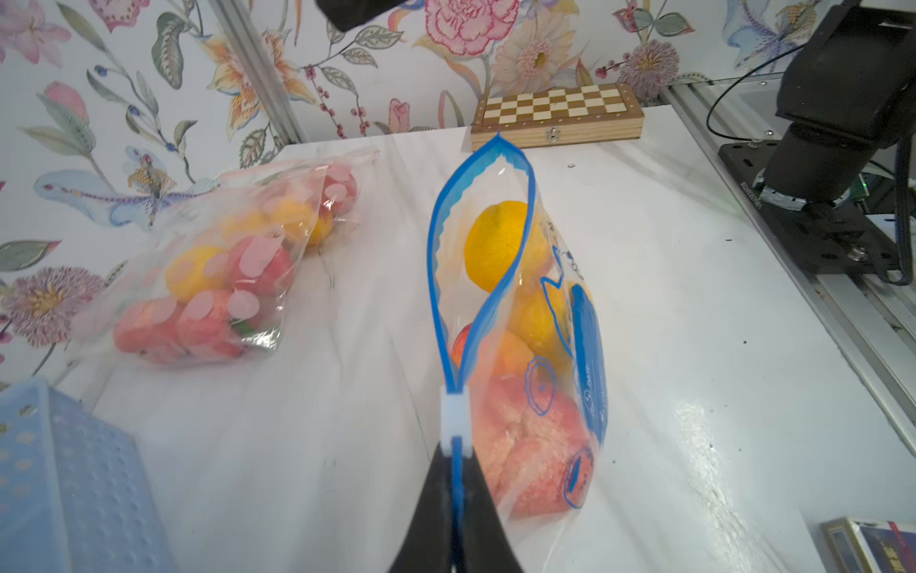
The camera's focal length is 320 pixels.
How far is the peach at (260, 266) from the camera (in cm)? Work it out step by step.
Real span ≈ 5.6 cm
Endpoints: (260, 236), (260, 294)
Apparent span = 294 - 236 = 58 px
Distance from the camera = focal length · real span / apparent span = 320 · 5.6 / 58 = 30.9 cm
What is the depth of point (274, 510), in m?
0.223
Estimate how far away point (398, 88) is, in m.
0.620
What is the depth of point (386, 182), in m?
0.491
